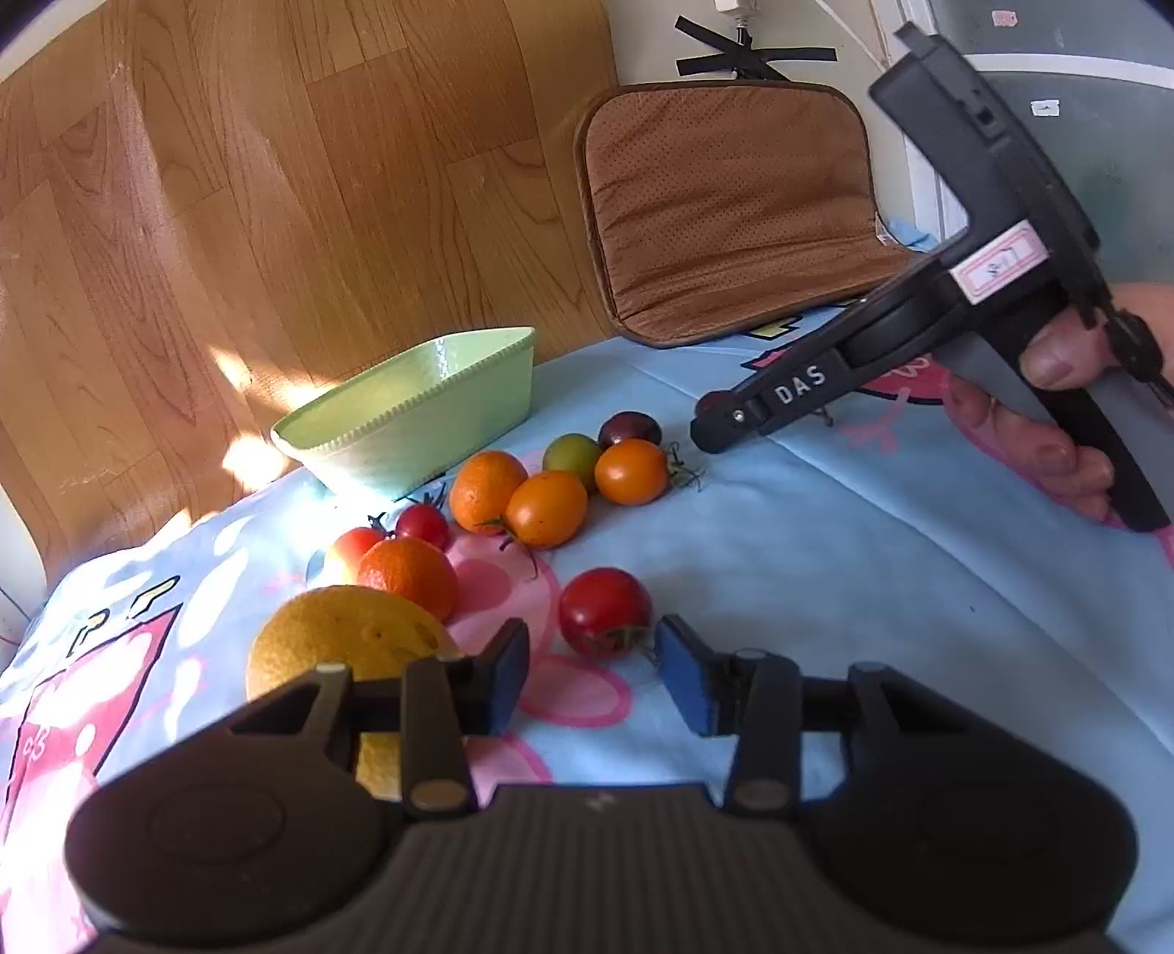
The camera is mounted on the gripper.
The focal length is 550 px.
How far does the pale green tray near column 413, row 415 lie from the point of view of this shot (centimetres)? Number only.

28.6

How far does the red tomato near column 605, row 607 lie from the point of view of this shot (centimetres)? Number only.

15.5

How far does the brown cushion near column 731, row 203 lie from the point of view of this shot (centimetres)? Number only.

48.5

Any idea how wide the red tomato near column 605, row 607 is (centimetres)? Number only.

2.7

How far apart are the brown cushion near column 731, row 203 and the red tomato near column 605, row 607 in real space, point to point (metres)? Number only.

0.488

